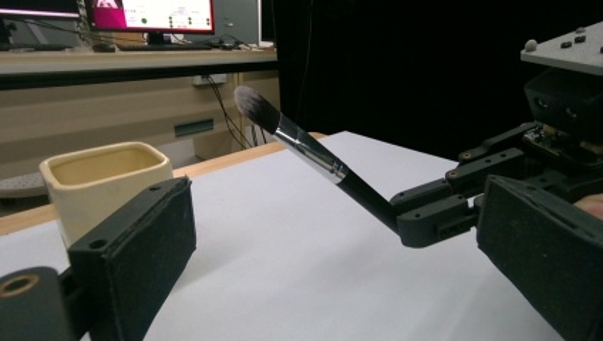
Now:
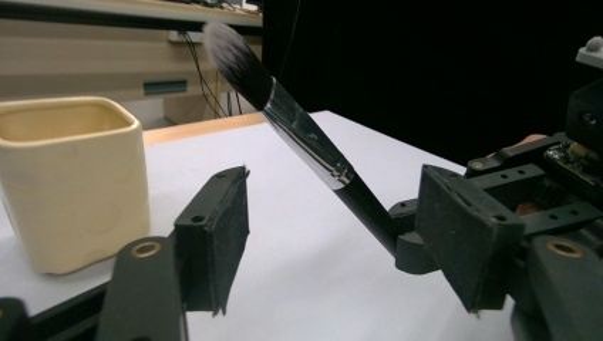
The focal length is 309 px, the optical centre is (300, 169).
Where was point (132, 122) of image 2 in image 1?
[163, 160]
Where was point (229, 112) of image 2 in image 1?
[255, 144]
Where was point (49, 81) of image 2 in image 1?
[93, 135]
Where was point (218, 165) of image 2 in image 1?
[243, 192]
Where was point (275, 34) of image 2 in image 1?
[289, 66]
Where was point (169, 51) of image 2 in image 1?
[195, 94]
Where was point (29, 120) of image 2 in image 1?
[80, 167]
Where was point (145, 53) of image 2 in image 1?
[174, 98]
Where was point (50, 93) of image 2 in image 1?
[94, 145]
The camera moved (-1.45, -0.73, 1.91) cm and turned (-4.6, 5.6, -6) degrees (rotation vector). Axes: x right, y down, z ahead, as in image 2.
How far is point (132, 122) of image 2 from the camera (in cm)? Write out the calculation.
Same point in image 1: (163, 160)
Lens distortion: small
Without the rotation = (163, 160) rotated by (4.6, -5.6, 6) degrees = (127, 117)
Parallax in x = 127 − 132 = -5 px, too small to triangulate
Depth ≈ 22.4 cm
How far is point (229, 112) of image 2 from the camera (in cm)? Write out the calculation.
Same point in image 1: (255, 144)
Lens distortion: small
Without the rotation = (255, 144) rotated by (4.6, -5.6, 6) degrees = (227, 112)
Parallax in x = 227 − 229 = -2 px, too small to triangulate
Depth ≈ 188.8 cm
